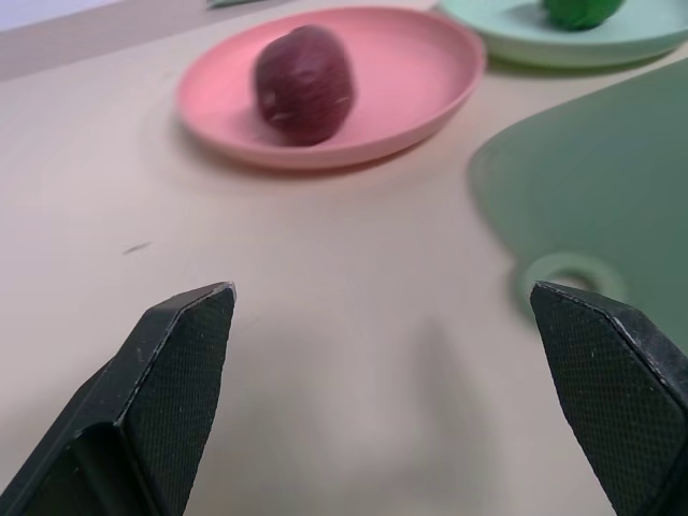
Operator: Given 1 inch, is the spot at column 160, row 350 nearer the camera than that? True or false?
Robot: False.
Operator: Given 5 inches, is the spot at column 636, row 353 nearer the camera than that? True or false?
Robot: True.
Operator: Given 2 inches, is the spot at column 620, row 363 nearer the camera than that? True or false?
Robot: False.
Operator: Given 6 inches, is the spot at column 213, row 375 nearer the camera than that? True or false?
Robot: True.
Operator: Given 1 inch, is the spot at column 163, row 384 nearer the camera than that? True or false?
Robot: False.
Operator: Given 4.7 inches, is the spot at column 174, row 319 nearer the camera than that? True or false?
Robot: True.
